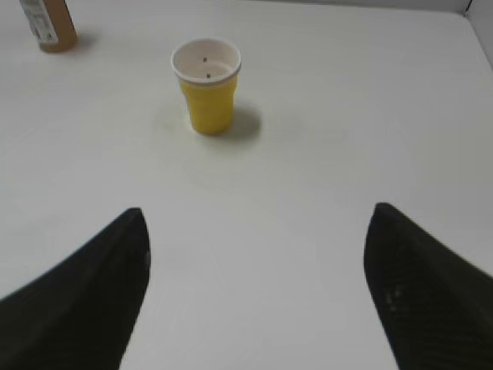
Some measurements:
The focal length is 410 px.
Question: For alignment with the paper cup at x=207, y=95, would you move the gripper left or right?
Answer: I'm going with left.

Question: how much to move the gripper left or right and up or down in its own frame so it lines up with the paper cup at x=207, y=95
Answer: You'd move 0.047 m left and 0.042 m down.

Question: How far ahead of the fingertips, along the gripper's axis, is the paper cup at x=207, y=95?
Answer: About 0.297 m, forward only.

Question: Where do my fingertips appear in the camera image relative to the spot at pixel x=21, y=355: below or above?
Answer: In the camera image, the fingertips are above the spot at pixel x=21, y=355.

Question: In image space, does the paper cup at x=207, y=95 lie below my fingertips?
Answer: No.

